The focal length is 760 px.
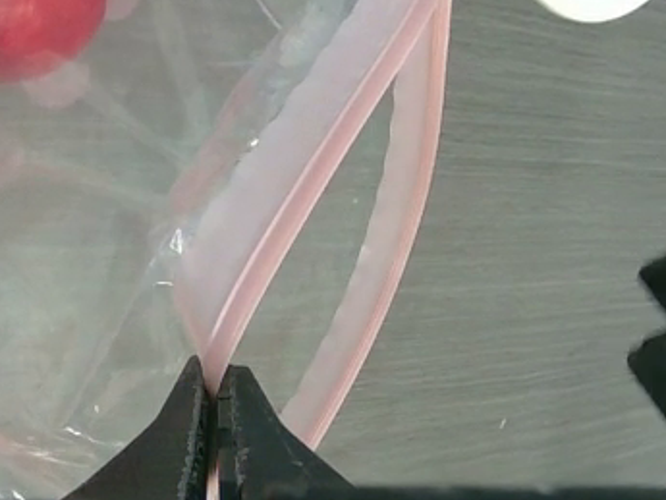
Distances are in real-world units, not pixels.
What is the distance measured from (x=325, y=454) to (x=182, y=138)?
21.9 cm

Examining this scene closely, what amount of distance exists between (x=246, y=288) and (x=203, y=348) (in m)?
0.013

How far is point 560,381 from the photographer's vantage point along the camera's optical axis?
580 mm

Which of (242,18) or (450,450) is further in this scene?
(450,450)

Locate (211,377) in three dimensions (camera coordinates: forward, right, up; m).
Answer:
(0.134, -0.022, -0.023)

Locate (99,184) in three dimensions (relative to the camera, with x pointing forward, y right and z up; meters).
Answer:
(0.344, -0.109, 0.031)

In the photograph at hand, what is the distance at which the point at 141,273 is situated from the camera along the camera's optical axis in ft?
1.191

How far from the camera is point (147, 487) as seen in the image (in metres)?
0.083

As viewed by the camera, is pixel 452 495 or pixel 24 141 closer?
pixel 452 495

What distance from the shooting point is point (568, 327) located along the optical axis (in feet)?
1.856

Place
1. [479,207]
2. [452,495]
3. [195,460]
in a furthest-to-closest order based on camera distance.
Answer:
[479,207] > [195,460] > [452,495]

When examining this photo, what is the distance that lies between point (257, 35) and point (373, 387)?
224 millimetres

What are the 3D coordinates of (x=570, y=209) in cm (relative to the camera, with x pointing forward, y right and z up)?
(53.1, 15.7, 2.7)

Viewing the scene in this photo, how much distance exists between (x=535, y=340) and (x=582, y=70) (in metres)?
0.183

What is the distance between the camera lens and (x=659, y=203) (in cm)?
58.6

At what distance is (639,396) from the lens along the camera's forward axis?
25.42 inches

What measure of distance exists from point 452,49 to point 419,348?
181 millimetres

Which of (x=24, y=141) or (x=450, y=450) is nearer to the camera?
(x=24, y=141)

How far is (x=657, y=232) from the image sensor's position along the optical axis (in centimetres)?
59.5

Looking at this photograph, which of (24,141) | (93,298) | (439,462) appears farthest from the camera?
(439,462)

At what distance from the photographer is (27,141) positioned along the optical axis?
1.044 ft

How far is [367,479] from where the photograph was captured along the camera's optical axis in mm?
494

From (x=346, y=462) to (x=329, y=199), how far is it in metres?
0.173
